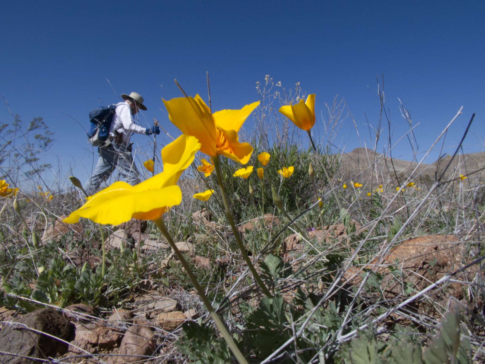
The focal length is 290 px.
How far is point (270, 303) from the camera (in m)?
0.284
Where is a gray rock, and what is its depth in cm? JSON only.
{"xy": [163, 306], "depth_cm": 47.0}
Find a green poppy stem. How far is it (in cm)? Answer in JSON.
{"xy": [235, 229], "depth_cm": 25.1}
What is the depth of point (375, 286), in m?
0.363
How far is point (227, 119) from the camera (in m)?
0.277
